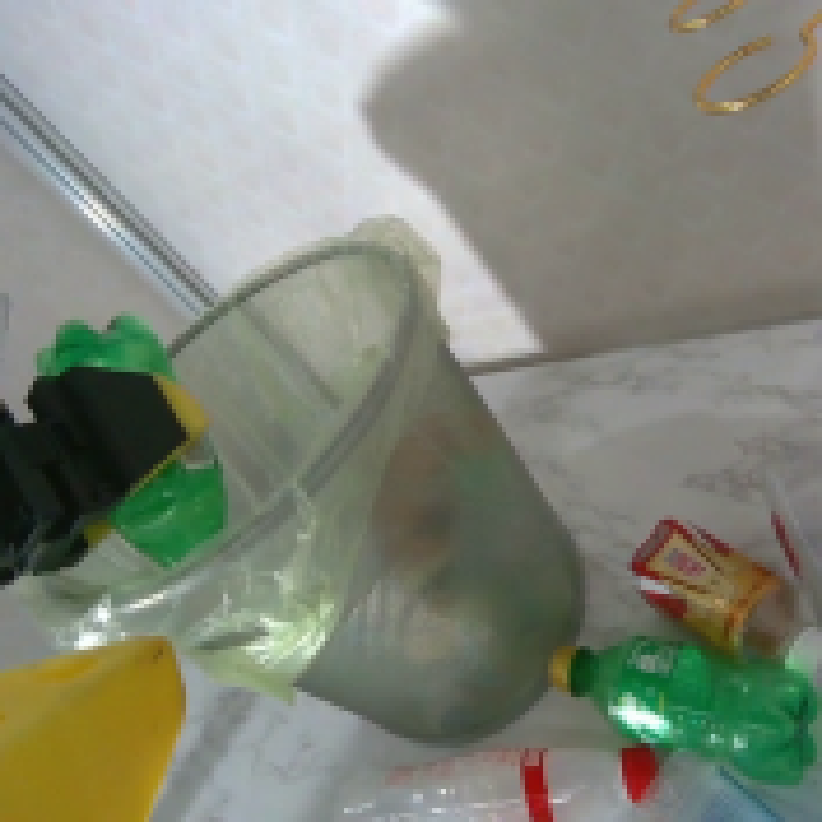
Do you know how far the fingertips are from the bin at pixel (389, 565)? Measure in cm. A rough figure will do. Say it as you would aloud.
twenty-six centimetres
